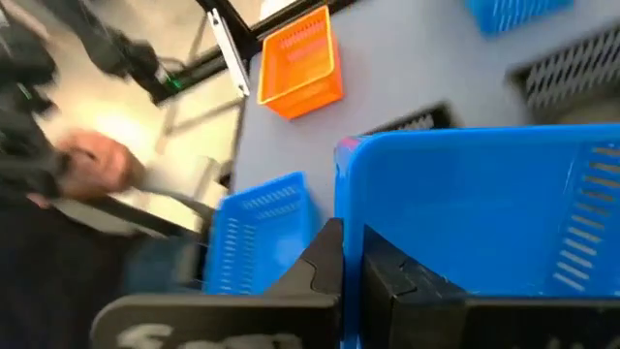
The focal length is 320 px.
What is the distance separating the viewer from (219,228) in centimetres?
36.7

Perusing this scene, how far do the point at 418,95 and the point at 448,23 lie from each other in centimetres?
12.1

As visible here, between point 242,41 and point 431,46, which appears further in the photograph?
point 242,41

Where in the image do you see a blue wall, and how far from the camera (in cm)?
(465, 213), 14.1 cm

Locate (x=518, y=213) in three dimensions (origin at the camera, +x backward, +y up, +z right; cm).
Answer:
(-13.9, -1.7, 9.3)

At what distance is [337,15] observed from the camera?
0.57m

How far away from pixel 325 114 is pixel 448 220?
0.33 meters

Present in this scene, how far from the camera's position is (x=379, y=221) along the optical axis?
0.14m

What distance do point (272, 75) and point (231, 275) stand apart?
0.32 meters

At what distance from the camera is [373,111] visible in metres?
0.41

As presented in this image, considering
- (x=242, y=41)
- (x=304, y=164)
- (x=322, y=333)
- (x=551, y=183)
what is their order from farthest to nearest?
(x=242, y=41) → (x=304, y=164) → (x=551, y=183) → (x=322, y=333)

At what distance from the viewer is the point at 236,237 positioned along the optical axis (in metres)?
0.38

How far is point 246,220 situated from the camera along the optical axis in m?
0.40

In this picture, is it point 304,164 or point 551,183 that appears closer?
point 551,183

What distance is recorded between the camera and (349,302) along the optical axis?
0.08 m

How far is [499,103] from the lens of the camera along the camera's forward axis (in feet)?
1.06

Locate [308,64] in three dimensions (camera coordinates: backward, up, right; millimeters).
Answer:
(-524, 186, -4)

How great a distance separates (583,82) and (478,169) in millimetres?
218
